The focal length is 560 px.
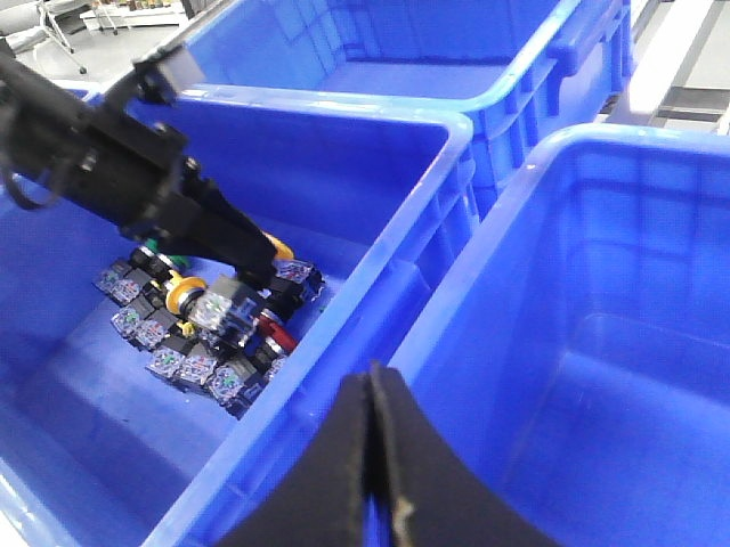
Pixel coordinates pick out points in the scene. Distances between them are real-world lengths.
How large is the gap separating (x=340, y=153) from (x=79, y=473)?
31.9 cm

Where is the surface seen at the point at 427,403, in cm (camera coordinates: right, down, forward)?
(2.4, 5.9, 23.2)

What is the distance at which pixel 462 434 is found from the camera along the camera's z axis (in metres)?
0.271

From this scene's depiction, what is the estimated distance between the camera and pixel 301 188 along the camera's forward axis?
1.549ft

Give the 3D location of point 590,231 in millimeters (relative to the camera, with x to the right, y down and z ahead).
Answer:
(129, -17, 329)

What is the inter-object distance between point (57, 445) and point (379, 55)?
2.018 ft

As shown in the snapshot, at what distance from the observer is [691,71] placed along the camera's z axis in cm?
57.3

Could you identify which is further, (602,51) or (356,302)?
(602,51)

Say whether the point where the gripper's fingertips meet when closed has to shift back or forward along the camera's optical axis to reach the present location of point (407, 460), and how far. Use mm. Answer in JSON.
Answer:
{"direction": "back", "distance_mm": 37}

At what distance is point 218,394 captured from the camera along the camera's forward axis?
42.7cm

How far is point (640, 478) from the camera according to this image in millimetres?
310

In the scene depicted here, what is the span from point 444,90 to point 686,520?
0.517 m

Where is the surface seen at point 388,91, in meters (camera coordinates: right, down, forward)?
(0.024, -0.218, 0.717)

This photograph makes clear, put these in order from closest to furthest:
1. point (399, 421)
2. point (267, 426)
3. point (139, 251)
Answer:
point (399, 421) → point (267, 426) → point (139, 251)

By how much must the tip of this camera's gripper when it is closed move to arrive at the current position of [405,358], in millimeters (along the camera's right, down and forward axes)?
(14, 8, 110)

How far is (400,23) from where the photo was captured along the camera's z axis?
73.7cm

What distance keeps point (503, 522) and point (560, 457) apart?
0.295m

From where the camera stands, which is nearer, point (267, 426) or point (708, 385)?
point (267, 426)

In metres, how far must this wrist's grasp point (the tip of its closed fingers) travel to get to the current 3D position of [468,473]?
0.042

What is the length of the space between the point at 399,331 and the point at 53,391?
0.409 meters

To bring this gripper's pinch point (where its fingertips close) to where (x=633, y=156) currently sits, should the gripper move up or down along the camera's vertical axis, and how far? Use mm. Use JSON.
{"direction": "up", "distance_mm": 83}

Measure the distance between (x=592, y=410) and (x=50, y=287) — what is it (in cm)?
51.8

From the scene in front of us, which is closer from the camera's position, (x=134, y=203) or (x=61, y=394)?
(x=134, y=203)

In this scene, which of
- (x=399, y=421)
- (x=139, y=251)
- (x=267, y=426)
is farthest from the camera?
(x=139, y=251)

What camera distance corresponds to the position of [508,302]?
0.281 m

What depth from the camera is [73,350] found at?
57.1 cm

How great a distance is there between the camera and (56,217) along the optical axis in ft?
1.846
